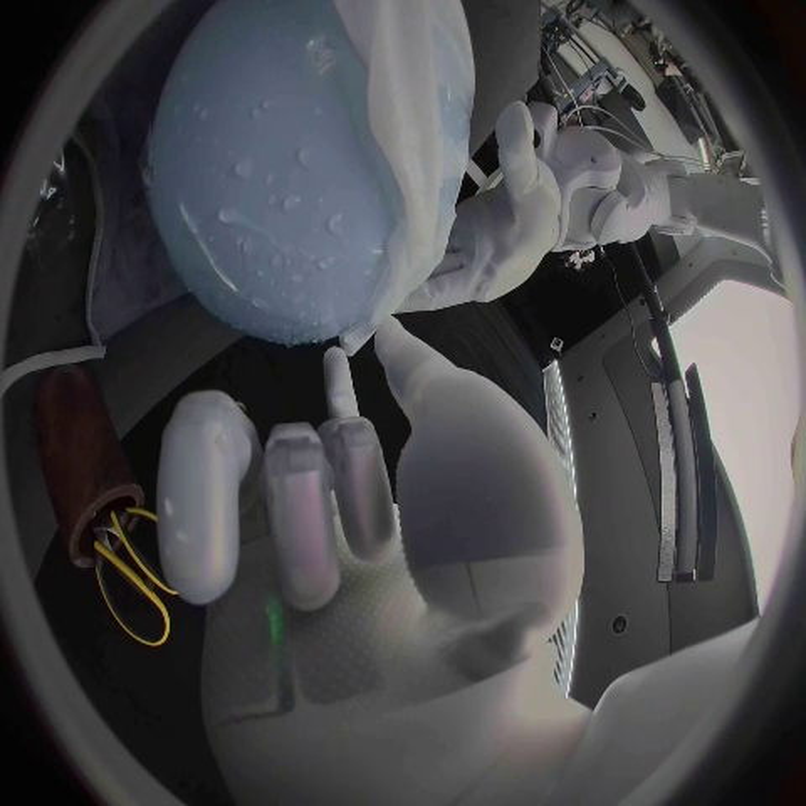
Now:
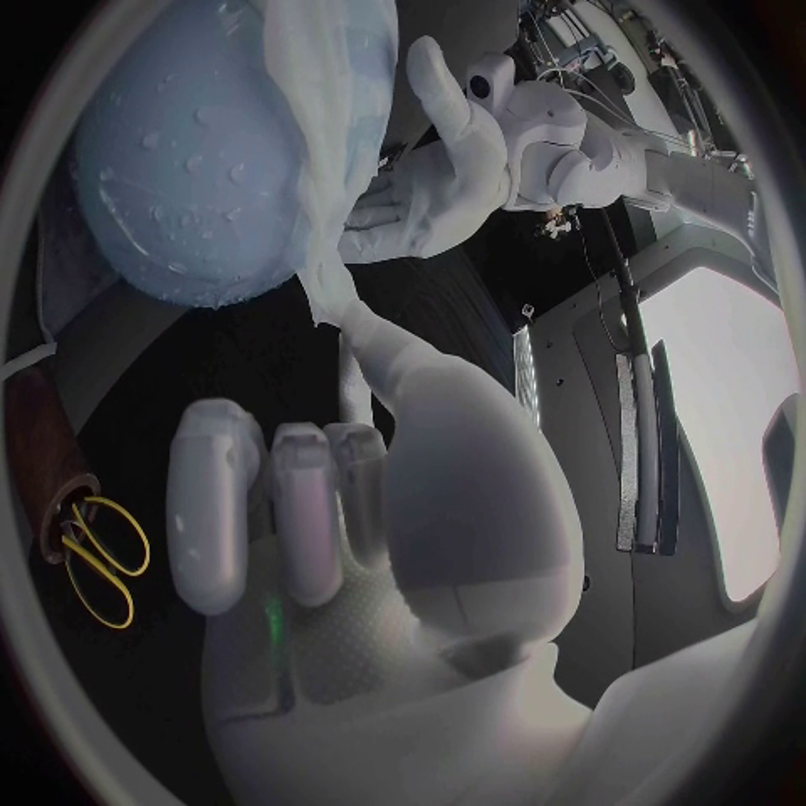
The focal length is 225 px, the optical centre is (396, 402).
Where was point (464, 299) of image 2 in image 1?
[495, 337]
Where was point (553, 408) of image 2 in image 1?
[586, 443]
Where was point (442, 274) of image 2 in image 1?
[473, 312]
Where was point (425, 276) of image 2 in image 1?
[457, 314]
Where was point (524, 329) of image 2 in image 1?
[554, 364]
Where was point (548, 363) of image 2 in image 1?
[579, 397]
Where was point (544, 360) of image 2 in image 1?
[576, 394]
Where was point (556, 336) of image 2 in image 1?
[587, 369]
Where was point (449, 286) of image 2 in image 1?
[480, 324]
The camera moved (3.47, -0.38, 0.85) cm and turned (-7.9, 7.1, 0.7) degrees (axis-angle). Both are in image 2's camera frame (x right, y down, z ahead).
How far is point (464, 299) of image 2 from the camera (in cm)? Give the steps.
Match in image 1: (495, 337)
Lens distortion: too large to triangulate
Depth ≈ 180.0 cm
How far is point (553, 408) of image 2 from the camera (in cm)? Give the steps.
Match in image 1: (586, 443)
Lens distortion: too large to triangulate
Depth ≈ 174.2 cm
